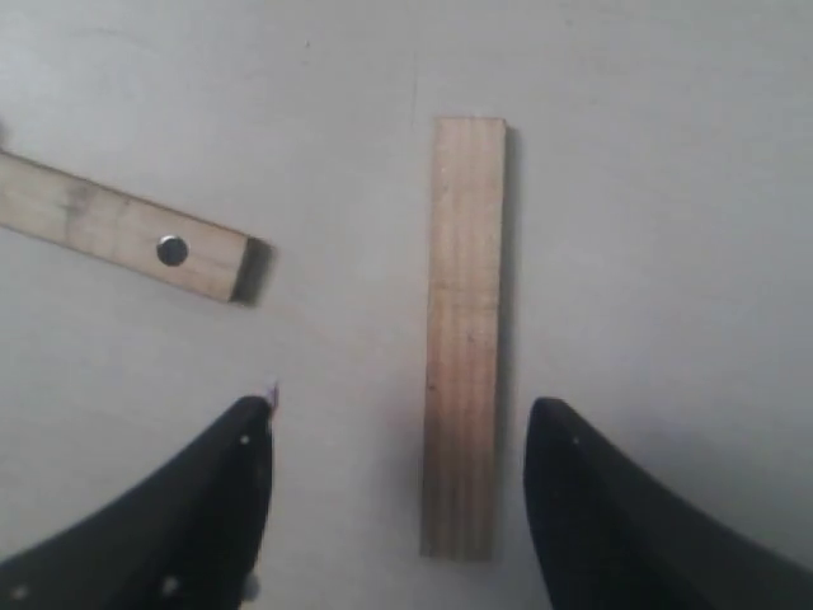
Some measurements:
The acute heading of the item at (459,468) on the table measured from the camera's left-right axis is 88 deg.
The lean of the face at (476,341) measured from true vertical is 86 deg.
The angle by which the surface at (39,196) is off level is 1 deg.
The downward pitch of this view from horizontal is 86 deg.
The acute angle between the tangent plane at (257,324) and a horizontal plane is 0 deg.
